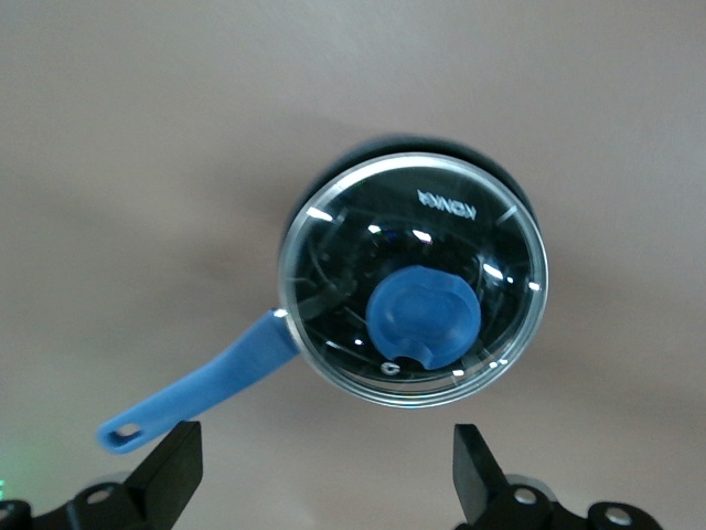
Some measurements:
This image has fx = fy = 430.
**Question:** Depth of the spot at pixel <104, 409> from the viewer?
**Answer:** Roughly 423 mm

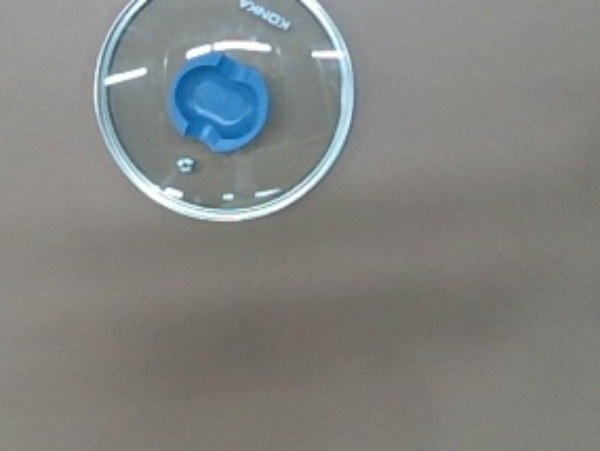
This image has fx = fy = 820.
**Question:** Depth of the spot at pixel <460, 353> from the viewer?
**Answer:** Roughly 586 mm

